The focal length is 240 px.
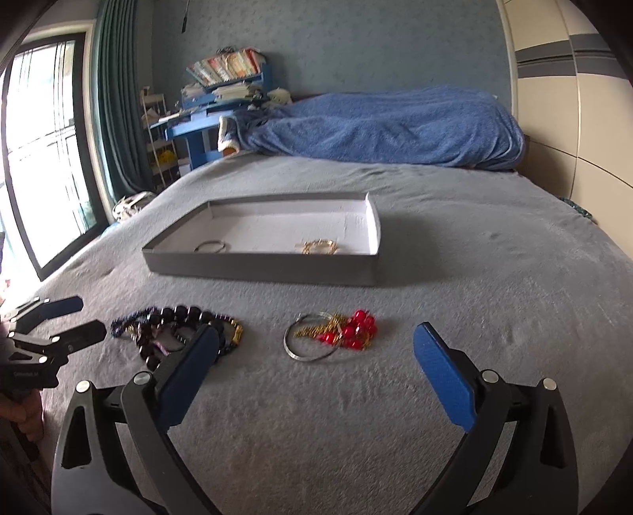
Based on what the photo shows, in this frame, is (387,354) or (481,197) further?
(481,197)

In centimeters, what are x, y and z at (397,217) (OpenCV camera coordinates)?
(13.7, -6.9, 37.9)

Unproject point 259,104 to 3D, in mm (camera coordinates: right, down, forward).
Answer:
(-372, -1073, 1407)

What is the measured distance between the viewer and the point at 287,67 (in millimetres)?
1412

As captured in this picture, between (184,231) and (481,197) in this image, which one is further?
(481,197)

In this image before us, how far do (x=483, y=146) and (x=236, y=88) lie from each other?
127.3 cm

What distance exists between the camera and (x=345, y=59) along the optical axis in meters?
1.313

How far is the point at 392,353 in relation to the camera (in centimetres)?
16.6

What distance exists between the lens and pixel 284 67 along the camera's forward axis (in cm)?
141.6

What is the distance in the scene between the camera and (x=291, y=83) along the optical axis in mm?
1483

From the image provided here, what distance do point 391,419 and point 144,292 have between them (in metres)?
0.294

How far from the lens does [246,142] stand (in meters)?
1.005

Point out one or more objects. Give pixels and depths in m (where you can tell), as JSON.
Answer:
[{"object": "thin bangle", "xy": [211, 247]}, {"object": "grey tray", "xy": [257, 267], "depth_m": 0.240}, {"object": "gold bracelet", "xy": [319, 244]}, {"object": "window", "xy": [40, 159]}]

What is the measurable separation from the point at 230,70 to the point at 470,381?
202.2 cm

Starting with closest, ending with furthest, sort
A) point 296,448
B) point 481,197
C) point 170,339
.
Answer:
1. point 296,448
2. point 170,339
3. point 481,197

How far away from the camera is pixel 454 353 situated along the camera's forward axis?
7.8 cm

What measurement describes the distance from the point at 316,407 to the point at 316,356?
42 millimetres

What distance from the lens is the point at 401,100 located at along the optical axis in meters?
0.949
